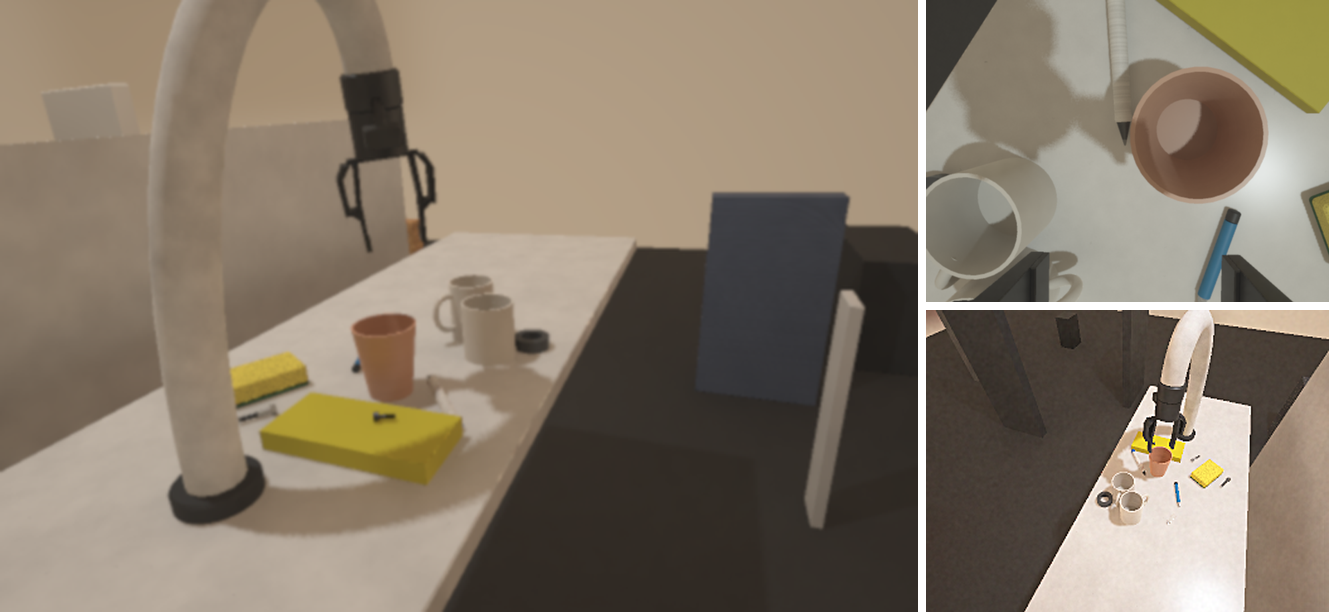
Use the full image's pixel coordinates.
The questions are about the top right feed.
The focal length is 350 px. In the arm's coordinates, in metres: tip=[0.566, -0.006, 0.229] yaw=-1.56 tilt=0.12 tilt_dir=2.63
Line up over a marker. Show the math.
Marker: pixel (1216, 257)
Spot straight below the gripper: (1149, 184)
Offset right in the image ≈ 0.061 m
Offset up in the image ≈ -0.063 m
Image right, in the arm's axes = (cos(yaw), sin(yaw)) = (cos(-1.56), sin(-1.56)) = (0.011, -1.000)
Image up, in the arm's axes = (-sin(yaw), cos(yaw)) = (1.000, 0.011)
Move = offset right · image right + offset up · image up = 0.061 · (0.011, -1.000) + (-0.063) · (1.000, 0.011) = (-0.062, -0.062) m
New position = tip + move = (0.566, -0.006) + (-0.062, -0.062) = (0.504, -0.068) m
Distance to move = √((-0.062)² + (-0.062)²) = 0.088 m
Already lined up (within 0.02 m)? 0.088 ≥ 0.02, so no
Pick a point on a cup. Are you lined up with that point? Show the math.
Cup: pixel (1199, 135)
Spot straight below the gripper: (1149, 184)
Offset right in the image ≈ 0.043 m
Offset up in the image ≈ 0.047 m
Image right, in the arm's axes = (cos(yaw), sin(yaw)) = (cos(-1.56), sin(-1.56)) = (0.011, -1.000)
Image up, in the arm's axes = (-sin(yaw), cos(yaw)) = (1.000, 0.011)
Move = offset right · image right + offset up · image up = 0.043 · (0.011, -1.000) + 0.047 · (1.000, 0.011) = (0.047, -0.042) m
New position = tip + move = (0.566, -0.006) + (0.047, -0.042) = (0.613, -0.048) m
Distance to move = √(0.047² + (-0.042)²) = 0.063 m
Lined up (within 0.02 m)? 0.063 ≥ 0.02, so no
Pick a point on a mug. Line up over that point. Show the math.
Mug: pixel (986, 217)
Spot straight below the gripper: (1149, 184)
Offset right in the image ≈ -0.154 m
Offset up in the image ≈ -0.037 m
Image right, in the arm's axes = (cos(yaw), sin(yaw)) = (cos(-1.56), sin(-1.56)) = (0.011, -1.000)
Image up, in the arm's axes = (-sin(yaw), cos(yaw)) = (1.000, 0.011)
Move = offset right · image right + offset up · image up = -0.154 · (0.011, -1.000) + (-0.037) · (1.000, 0.011) = (-0.039, 0.154) m
New position = tip + move = (0.566, -0.006) + (-0.039, 0.154) = (0.527, 0.148) m
Distance to move = √((-0.039)² + 0.154²) = 0.159 m
Already lined up (within 0.02 m)? 0.159 ≥ 0.02, so no
